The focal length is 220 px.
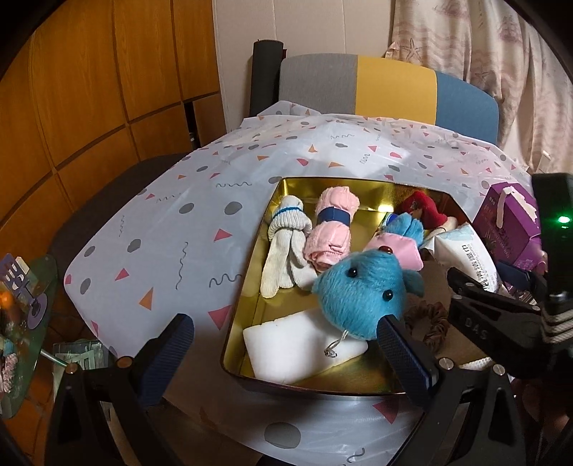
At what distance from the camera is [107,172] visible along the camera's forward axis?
2.071ft

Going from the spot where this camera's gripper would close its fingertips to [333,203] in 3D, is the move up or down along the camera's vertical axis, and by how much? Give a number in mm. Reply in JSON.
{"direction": "up", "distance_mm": 93}

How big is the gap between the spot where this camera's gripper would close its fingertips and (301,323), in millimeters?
60

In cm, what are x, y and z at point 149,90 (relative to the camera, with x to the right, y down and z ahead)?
(-62.3, -73.7, 66.4)

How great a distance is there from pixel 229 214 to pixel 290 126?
0.527 m

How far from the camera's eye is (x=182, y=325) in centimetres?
9.3

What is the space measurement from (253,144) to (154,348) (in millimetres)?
588

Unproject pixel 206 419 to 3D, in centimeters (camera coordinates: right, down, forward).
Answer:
(-6.9, 14.9, 14.3)

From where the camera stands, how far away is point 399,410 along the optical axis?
0.131 metres

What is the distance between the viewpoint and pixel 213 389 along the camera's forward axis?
6.38 inches

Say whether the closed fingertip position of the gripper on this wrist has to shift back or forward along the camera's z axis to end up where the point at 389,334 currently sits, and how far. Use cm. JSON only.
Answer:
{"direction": "back", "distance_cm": 3.8}

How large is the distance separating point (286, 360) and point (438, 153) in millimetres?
777

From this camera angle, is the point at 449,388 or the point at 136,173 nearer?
the point at 449,388

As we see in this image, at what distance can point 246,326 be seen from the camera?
18.8 centimetres

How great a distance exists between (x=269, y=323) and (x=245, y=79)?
1.466 meters

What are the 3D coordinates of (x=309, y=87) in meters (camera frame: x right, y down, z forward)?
(0.118, -0.765, 0.823)

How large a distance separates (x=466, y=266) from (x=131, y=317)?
1.209 ft

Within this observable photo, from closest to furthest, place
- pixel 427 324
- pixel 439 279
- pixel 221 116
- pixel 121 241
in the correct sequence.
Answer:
pixel 427 324, pixel 439 279, pixel 121 241, pixel 221 116

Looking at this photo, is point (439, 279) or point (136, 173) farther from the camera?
point (136, 173)

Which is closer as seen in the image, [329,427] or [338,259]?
[329,427]

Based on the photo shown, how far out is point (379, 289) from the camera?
141 millimetres

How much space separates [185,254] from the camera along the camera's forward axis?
0.941 feet

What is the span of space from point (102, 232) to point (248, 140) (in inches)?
20.35

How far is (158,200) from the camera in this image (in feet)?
1.361

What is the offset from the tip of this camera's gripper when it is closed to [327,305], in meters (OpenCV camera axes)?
(0.032, 0.006, 0.026)

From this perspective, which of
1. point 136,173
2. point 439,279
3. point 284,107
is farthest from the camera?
point 284,107

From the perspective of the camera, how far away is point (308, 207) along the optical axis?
33.0cm
